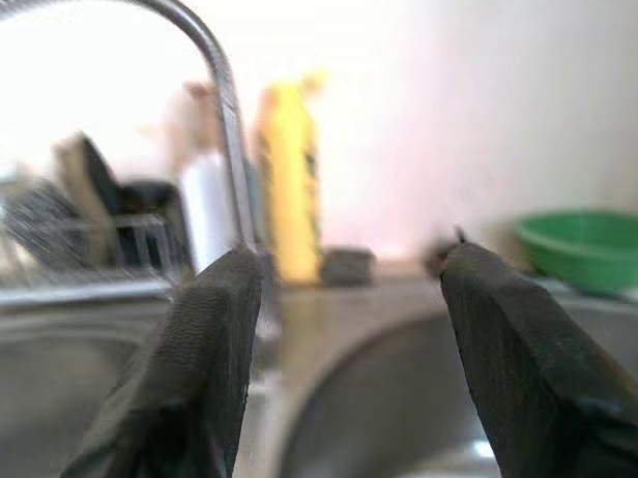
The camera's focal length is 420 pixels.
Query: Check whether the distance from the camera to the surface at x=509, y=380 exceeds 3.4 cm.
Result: yes
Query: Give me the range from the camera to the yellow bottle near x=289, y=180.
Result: I'd say 38.6 cm.
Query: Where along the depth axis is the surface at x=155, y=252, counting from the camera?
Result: 36.9 cm from the camera.
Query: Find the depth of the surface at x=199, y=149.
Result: Roughly 35.9 cm.
